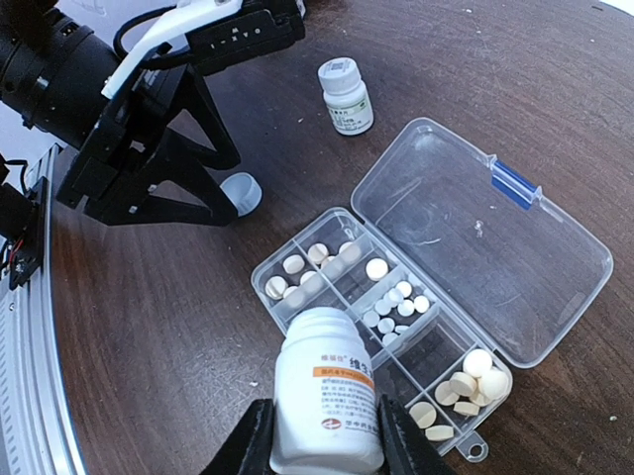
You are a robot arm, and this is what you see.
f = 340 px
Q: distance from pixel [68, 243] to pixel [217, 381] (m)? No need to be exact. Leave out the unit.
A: 0.25
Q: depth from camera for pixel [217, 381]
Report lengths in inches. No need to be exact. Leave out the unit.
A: 7
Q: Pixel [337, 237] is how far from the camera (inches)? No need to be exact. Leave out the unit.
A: 7
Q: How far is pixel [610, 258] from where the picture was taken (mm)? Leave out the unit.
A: 132
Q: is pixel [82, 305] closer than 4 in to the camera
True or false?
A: false
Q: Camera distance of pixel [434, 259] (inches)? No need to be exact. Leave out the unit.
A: 7
